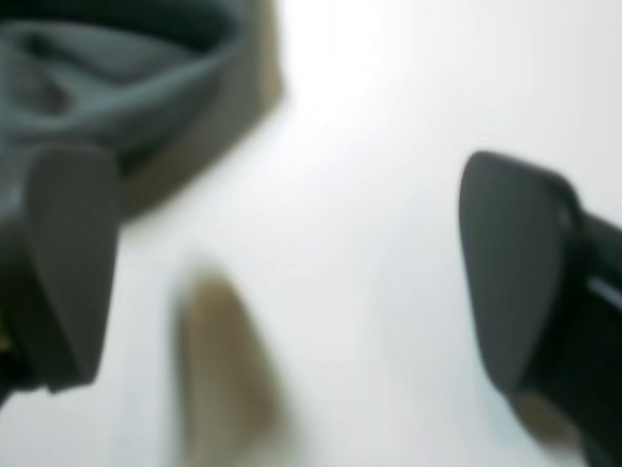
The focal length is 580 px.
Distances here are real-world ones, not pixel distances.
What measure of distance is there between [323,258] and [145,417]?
2.16 inches

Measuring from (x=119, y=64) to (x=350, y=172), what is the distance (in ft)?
0.184

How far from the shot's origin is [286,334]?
0.127 meters

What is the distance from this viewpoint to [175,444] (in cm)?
12.9

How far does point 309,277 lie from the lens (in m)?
0.128

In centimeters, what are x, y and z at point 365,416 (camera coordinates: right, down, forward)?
(1.1, 3.8, 12.2)

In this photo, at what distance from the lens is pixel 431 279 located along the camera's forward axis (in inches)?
4.82

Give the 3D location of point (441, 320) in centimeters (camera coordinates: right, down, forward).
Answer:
(2.7, 1.8, 12.1)

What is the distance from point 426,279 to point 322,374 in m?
0.030

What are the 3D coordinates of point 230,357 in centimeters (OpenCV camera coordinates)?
(-1.8, 2.8, 12.9)

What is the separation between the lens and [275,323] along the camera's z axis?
0.419 ft

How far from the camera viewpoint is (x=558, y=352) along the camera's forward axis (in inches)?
3.00

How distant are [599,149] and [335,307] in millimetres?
62

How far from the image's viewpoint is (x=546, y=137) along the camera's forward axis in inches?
4.75

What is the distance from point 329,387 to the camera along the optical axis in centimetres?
12.4

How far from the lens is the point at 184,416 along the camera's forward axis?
13.0cm

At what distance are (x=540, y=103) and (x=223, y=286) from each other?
78mm

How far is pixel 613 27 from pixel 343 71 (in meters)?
0.056
